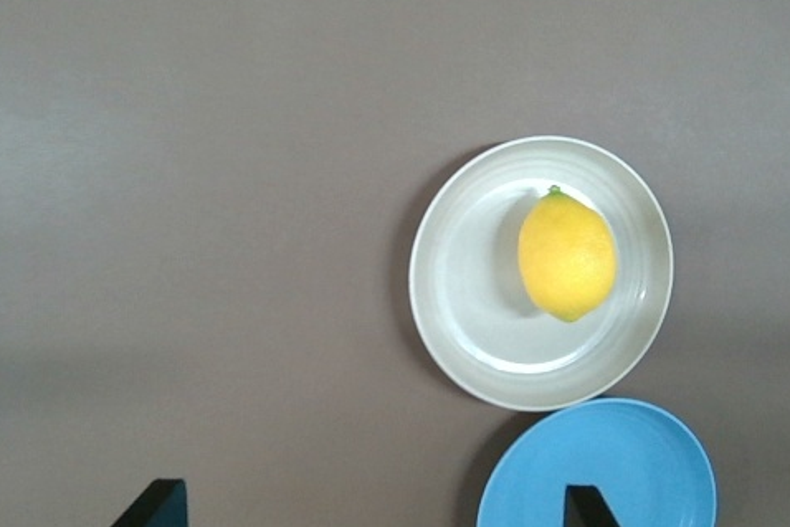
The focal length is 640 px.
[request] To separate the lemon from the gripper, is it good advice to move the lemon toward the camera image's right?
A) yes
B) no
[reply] A) yes
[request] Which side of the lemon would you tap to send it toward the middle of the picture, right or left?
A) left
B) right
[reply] B) right
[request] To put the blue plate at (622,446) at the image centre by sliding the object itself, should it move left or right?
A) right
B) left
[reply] B) left
